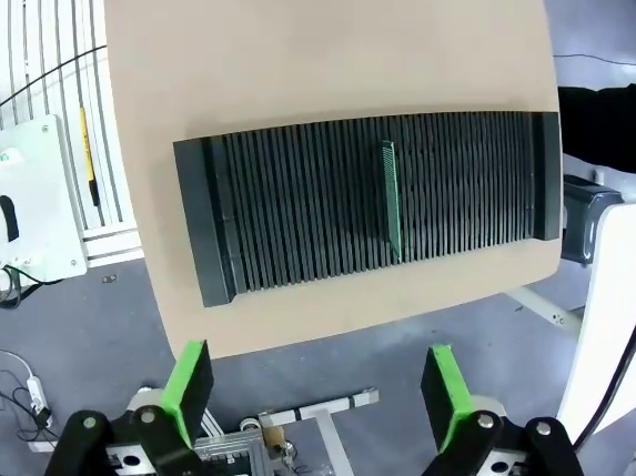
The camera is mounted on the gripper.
Operator: I'd like to know how much farther point (341, 358) is than point (520, 218) from where the camera is.
Robot: 1.049m
Operator: please estimate depth for the board at (391, 198)
Robot: 0.434m
Operator: What's the depth of the rack at (290, 210) in this frame?
Robot: 0.436m
Operator: What's the depth of point (121, 302) in this frame?
Robot: 1.321m
Operator: How far would I have to move to get from the board at (391, 198) to the rack at (290, 210) in a straight line?
Robot: 0.113m
